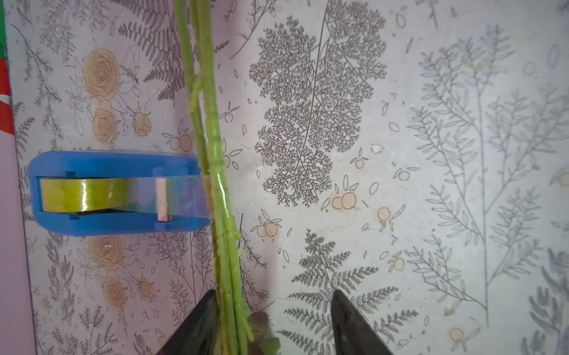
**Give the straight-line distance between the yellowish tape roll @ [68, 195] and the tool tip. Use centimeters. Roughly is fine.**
13

